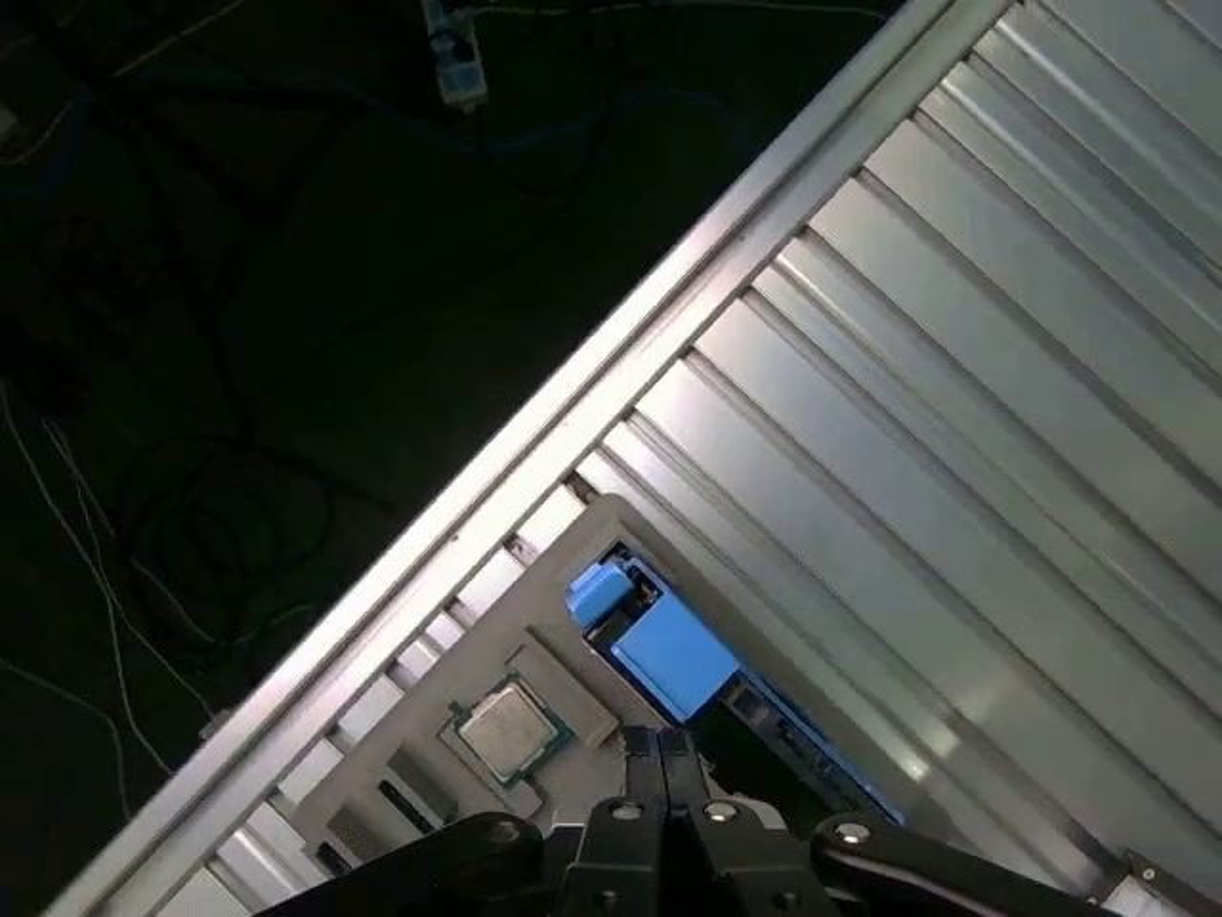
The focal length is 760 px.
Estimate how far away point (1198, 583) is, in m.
0.34
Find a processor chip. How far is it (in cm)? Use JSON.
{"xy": [510, 734], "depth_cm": 32.3}
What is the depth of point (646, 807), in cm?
11.2
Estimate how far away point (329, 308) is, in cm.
119.6
